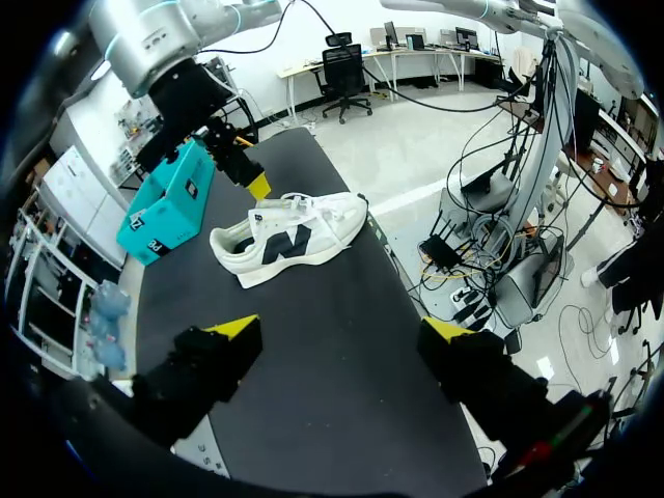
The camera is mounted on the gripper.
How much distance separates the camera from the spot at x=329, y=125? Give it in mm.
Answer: 2393
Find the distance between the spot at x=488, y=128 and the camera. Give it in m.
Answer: 1.857
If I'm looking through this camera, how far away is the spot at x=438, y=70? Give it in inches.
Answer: 105.5
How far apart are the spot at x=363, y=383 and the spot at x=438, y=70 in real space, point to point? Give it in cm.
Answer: 449.2
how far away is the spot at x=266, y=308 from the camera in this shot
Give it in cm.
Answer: 36.2
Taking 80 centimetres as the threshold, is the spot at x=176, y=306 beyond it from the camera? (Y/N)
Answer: N
